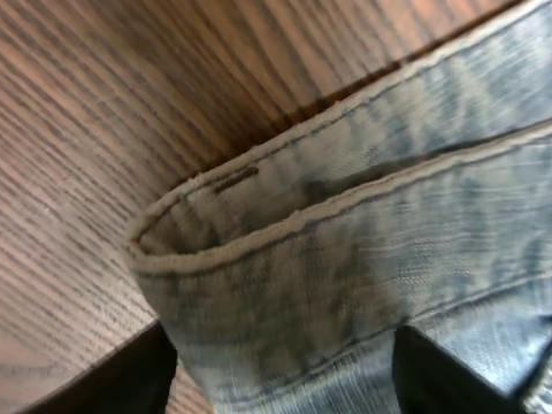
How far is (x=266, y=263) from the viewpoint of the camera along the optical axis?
83 millimetres

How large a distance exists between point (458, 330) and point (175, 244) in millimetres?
77

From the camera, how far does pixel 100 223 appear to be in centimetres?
9.5

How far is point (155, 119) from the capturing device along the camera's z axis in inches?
3.40

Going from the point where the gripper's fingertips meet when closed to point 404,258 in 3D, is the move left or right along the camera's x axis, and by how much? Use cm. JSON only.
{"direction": "right", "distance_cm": 2.8}

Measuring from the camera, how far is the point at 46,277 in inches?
3.91

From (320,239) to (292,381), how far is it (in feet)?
0.112

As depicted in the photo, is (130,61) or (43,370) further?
(43,370)

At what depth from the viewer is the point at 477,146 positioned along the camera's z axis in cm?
8.4

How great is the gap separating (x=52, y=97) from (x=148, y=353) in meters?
0.060

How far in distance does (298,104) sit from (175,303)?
0.172 feet

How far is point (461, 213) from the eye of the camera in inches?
3.39

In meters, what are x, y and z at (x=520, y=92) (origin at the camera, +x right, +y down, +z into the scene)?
(0.055, -0.026, 0.082)

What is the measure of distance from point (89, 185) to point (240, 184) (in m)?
0.038

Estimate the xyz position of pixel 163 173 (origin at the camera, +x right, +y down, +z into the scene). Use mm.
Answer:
(-27, -8, 91)

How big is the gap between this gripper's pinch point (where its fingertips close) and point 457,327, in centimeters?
4.7

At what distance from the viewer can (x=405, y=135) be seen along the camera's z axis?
0.084 metres

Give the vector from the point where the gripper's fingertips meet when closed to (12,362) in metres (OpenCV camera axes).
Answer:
(-0.078, 0.011, 0.013)

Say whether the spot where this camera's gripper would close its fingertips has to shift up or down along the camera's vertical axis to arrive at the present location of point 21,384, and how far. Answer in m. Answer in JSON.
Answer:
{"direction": "down", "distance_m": 0.018}

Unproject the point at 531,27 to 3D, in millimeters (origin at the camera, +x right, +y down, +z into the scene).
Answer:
(56, -39, 79)

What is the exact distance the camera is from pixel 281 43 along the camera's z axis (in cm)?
8.2

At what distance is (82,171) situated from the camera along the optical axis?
90 mm

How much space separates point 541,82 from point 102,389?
10.7 centimetres

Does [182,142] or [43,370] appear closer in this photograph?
[182,142]
